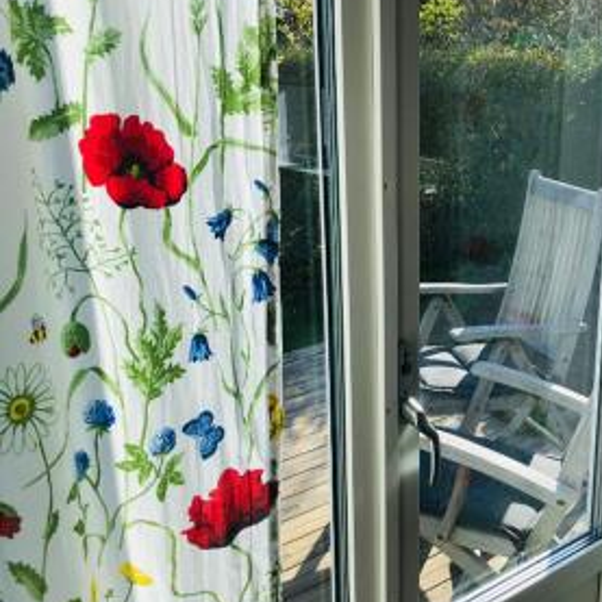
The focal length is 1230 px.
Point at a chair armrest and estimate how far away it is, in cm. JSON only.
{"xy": [496, 466], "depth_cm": 365.5}
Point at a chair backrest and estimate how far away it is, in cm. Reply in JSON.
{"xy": [555, 266], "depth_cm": 361.8}
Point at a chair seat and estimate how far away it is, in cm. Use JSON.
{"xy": [483, 505], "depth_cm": 363.4}
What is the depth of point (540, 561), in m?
3.826
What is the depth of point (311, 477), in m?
3.154
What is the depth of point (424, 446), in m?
3.384
